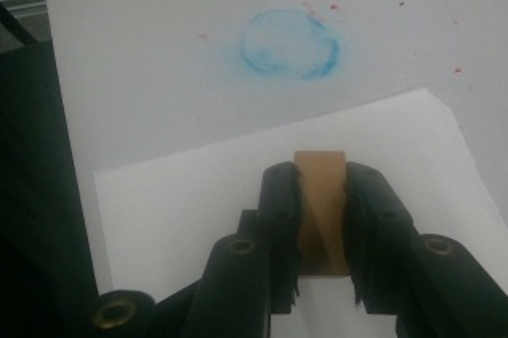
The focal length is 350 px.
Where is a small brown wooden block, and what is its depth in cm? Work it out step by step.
Position in the image: (321, 165)
Opposite edges: (320, 152), (323, 274)
Size in pixels = sqrt((323 - 320)^2 + (274 - 152)^2) = 122 px
Real size ≈ 3.6 cm
Distance = focal length * real size / size in pixels = 350 * 3.6 / 122 = 10.3 cm
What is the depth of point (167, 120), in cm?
15.0
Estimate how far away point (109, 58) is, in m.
0.16
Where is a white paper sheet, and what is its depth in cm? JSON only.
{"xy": [175, 197], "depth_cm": 13.6}
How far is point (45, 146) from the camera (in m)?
0.18
